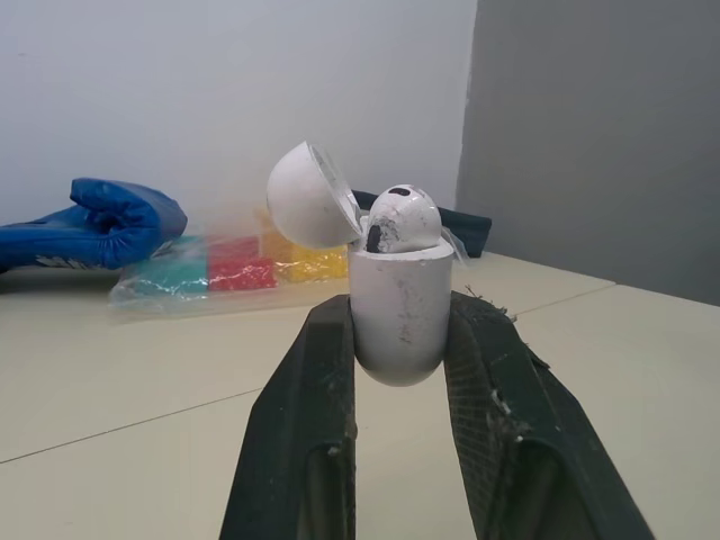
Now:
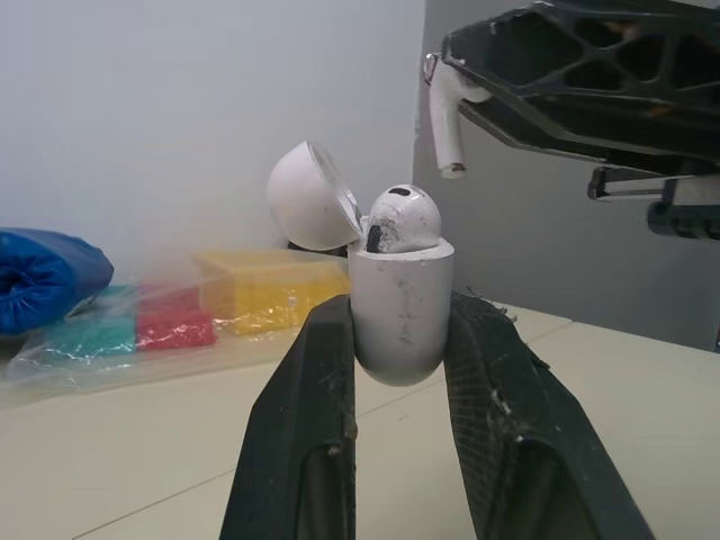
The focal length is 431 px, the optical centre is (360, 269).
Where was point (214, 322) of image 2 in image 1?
[276, 265]
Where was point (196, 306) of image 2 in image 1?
[257, 252]
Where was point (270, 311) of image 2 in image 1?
[325, 257]
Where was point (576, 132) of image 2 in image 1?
moved
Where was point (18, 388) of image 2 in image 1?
[120, 311]
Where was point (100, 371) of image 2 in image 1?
[182, 302]
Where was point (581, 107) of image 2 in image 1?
moved
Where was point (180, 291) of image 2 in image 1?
[247, 237]
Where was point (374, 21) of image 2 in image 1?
out of view
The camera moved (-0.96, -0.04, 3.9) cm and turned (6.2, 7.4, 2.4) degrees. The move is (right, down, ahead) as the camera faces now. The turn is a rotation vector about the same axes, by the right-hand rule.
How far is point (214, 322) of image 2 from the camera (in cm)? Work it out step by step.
In image 1: (276, 265)
Lens distortion: small
Corrected for the turn = (276, 265) rotated by (-6.2, -7.4, -2.4) degrees = (217, 317)
Disparity in y = 317 - 322 = -5 px, too small to triangulate
Depth by eye: about 46.2 cm
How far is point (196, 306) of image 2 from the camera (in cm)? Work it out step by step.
In image 1: (257, 252)
Lens distortion: small
Corrected for the turn = (257, 252) rotated by (-6.2, -7.4, -2.4) degrees = (196, 305)
Disparity in y = 305 - 306 = -1 px, too small to triangulate
Depth by eye: about 46.8 cm
